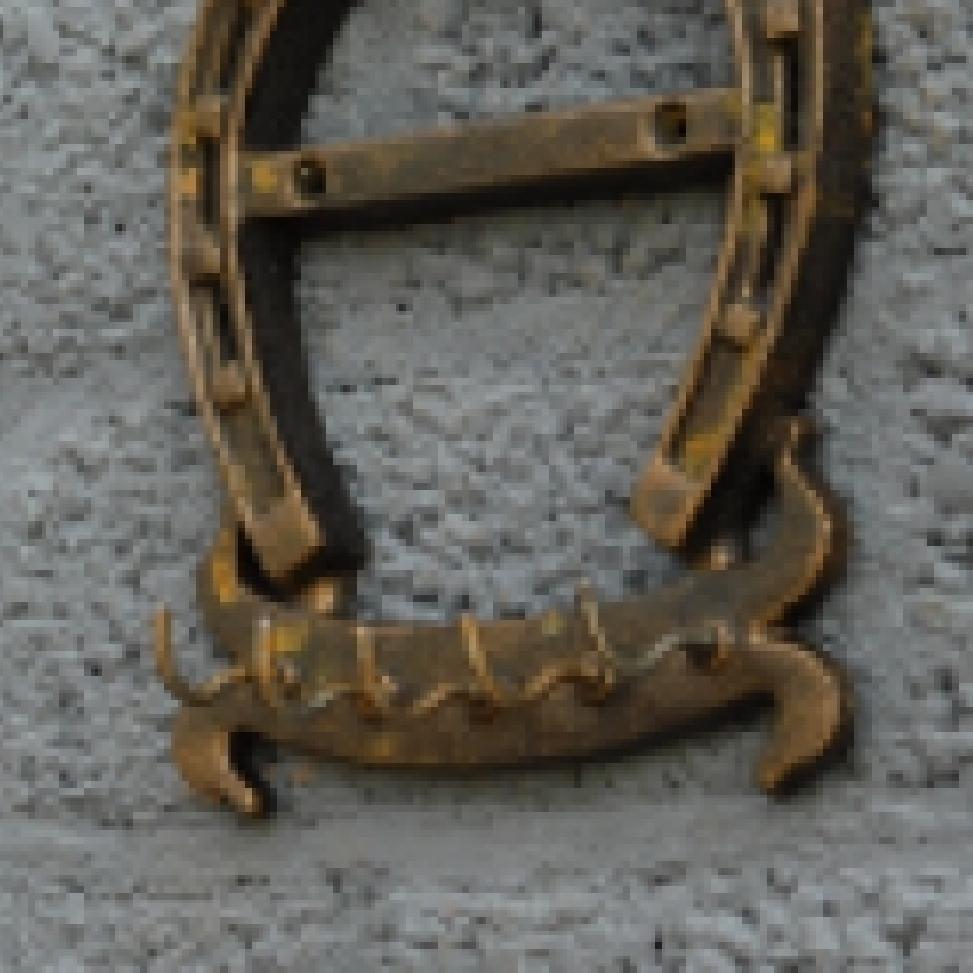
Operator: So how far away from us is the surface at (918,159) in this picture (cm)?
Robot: 65.7
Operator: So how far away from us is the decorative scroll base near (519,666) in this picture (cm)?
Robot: 67.3
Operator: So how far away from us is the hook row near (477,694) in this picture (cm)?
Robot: 67.0
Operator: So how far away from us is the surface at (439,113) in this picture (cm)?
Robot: 70.6
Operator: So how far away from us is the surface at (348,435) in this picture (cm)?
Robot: 70.5
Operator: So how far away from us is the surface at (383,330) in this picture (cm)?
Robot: 70.6
